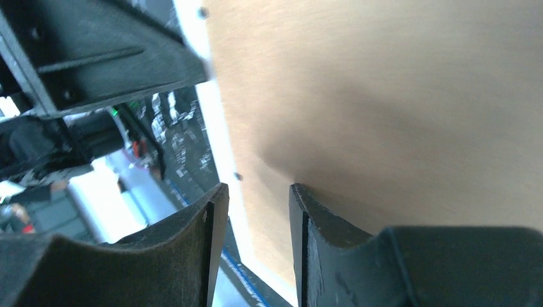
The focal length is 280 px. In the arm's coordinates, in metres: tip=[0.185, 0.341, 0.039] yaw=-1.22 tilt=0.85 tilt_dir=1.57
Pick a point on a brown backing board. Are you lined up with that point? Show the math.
Brown backing board: at (381, 91)
Where the gripper would land if it went straight down: (279, 175)
Gap right in the image ≈ 0.048 m
Gap up in the image ≈ 0.064 m
Image right, in the arm's axes = (cos(yaw), sin(yaw)) = (cos(-1.22), sin(-1.22)) = (0.344, -0.939)
Image up, in the arm's axes = (-sin(yaw), cos(yaw)) = (0.939, 0.344)
Move = gap right × image right + gap up × image up = 0.048 × (0.344, -0.939) + 0.064 × (0.939, 0.344) = (0.077, -0.023) m
Goal = tip + move = (0.185, 0.341) + (0.077, -0.023) = (0.262, 0.318) m
Distance to move = √(0.077² + (-0.023)²) = 0.080 m
Lined up (within 0.02 m)? 0.080 ≥ 0.02, so no
